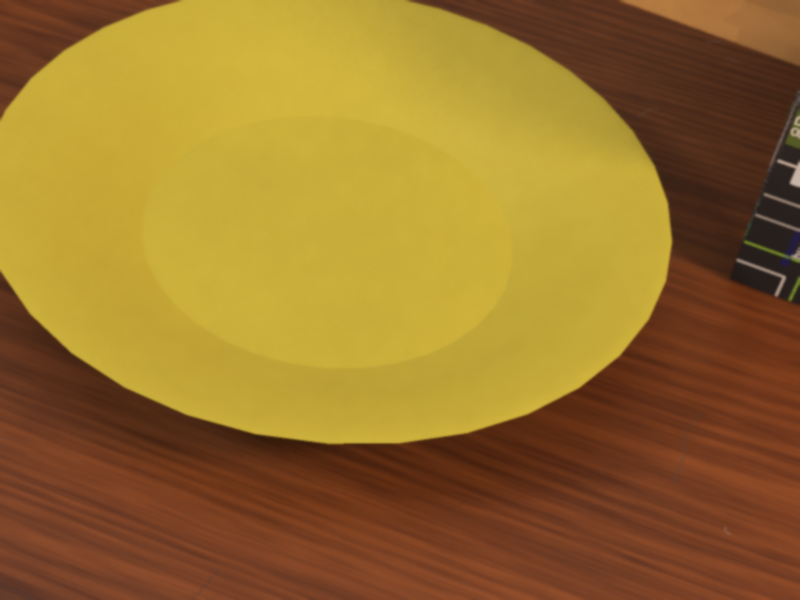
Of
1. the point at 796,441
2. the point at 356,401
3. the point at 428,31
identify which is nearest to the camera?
the point at 356,401

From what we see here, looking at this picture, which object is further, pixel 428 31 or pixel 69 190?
pixel 428 31

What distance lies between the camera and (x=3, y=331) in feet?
1.02

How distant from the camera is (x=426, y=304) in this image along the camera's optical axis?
1.077ft

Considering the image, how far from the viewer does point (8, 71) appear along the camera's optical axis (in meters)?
0.38

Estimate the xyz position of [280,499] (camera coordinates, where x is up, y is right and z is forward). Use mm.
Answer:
(-43, -26, 287)

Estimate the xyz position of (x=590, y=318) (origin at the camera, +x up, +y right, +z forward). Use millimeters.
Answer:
(-4, 45, 313)

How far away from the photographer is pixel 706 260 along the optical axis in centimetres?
35.9

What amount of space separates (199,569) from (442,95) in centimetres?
16.6

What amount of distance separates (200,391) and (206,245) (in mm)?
63

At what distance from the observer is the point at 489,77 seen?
1.243 ft

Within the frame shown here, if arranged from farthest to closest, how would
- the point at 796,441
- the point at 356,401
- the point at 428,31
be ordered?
the point at 428,31 → the point at 796,441 → the point at 356,401

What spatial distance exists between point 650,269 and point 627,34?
13.9 centimetres

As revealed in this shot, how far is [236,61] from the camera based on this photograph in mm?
376

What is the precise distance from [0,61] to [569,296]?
182 mm

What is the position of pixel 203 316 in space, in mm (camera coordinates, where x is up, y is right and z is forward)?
(-4, -47, 316)

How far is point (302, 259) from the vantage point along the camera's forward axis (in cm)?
33.4

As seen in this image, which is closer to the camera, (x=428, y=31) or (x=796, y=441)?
(x=796, y=441)

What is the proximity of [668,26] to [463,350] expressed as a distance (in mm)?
178

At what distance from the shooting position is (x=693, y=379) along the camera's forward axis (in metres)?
0.33

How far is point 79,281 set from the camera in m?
0.30

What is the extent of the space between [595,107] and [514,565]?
141 mm
